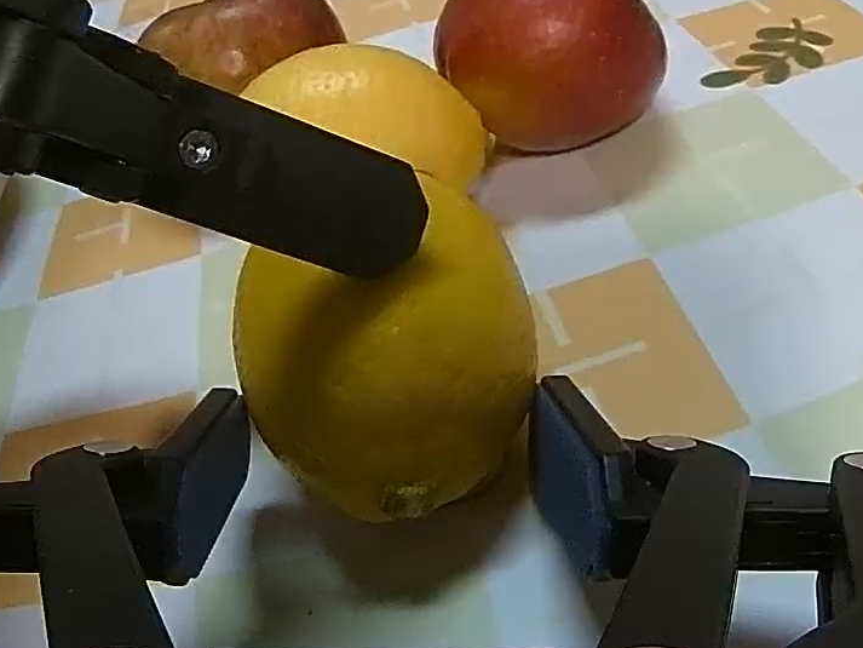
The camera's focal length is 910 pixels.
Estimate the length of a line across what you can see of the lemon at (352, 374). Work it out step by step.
Physical span ≈ 4.5 cm
Opposite edges: (252, 417), (528, 301)
Span in the image = √((528 − 252)² + (417 − 301)²) = 299 px
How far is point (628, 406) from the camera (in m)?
0.170
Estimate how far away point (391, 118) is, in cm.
20.1
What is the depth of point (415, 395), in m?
0.124
